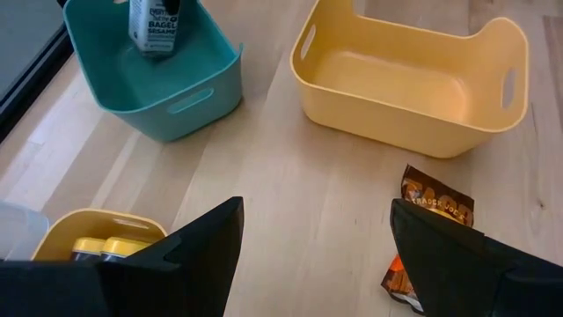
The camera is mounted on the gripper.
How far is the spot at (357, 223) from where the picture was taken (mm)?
About 278 millimetres.
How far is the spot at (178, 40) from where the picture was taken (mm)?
About 394 millimetres.
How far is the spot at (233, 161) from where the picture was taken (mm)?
About 313 millimetres.
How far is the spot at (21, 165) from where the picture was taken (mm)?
About 320 millimetres.
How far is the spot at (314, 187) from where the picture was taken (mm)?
About 296 millimetres.
